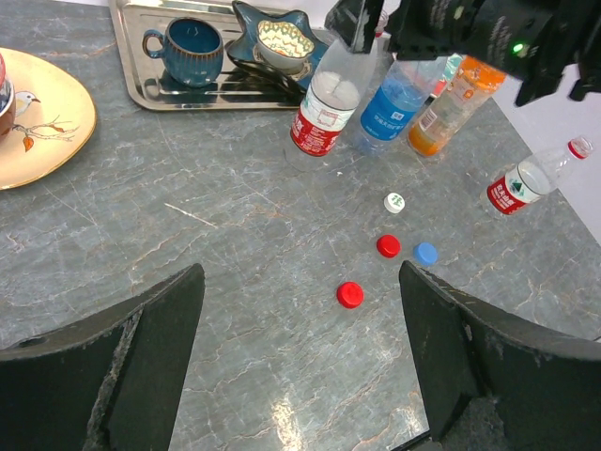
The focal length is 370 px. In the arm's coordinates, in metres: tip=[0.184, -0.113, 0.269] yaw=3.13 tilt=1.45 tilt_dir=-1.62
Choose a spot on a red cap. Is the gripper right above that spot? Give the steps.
Red cap: pixel (349, 293)
Where the gripper would land: (215, 381)
Offset right in the picture ≈ 0.147 m
Offset up in the picture ≈ 0.108 m
Picture right, in the arm's axes = (cos(yaw), sin(yaw)) = (cos(3.13), sin(3.13)) = (-1.000, 0.012)
Picture up, in the arm's axes = (-sin(yaw), cos(yaw)) = (-0.012, -1.000)
Move = offset right · picture right + offset up · picture up = 0.147 · (-1.000, 0.012) + 0.108 · (-0.012, -1.000) = (-0.148, -0.106) m
New position = tip + move = (0.184, -0.113) + (-0.148, -0.106) = (0.036, -0.219) m
Length of the move = √((-0.148)² + (-0.106)²) = 0.182 m
Lined up (within 0.02 m)? 0.182 ≥ 0.02, so no
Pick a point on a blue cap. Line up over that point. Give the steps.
Blue cap: pixel (424, 253)
Where the gripper would land: (215, 381)
Offset right in the picture ≈ 0.267 m
Offset up in the picture ≈ 0.183 m
Picture right, in the arm's axes = (cos(yaw), sin(yaw)) = (cos(3.13), sin(3.13)) = (-1.000, 0.012)
Picture up, in the arm's axes = (-sin(yaw), cos(yaw)) = (-0.012, -1.000)
Move = offset right · picture right + offset up · picture up = 0.267 · (-1.000, 0.012) + 0.183 · (-0.012, -1.000) = (-0.269, -0.180) m
New position = tip + move = (0.184, -0.113) + (-0.269, -0.180) = (-0.085, -0.293) m
Length of the move = √((-0.269)² + (-0.180)²) = 0.324 m
Lined up before the move (within 0.02 m)? 0.324 ≥ 0.02, so no
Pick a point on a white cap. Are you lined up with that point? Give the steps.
White cap: pixel (392, 202)
Where the gripper would land: (215, 381)
Offset right in the picture ≈ 0.227 m
Offset up in the picture ≈ 0.262 m
Picture right, in the arm's axes = (cos(yaw), sin(yaw)) = (cos(3.13), sin(3.13)) = (-1.000, 0.012)
Picture up, in the arm's axes = (-sin(yaw), cos(yaw)) = (-0.012, -1.000)
Move = offset right · picture right + offset up · picture up = 0.227 · (-1.000, 0.012) + 0.262 · (-0.012, -1.000) = (-0.230, -0.259) m
New position = tip + move = (0.184, -0.113) + (-0.230, -0.259) = (-0.046, -0.372) m
Length of the move = √((-0.230)² + (-0.259)²) = 0.346 m
Lined up (within 0.02 m)? 0.346 ≥ 0.02, so no
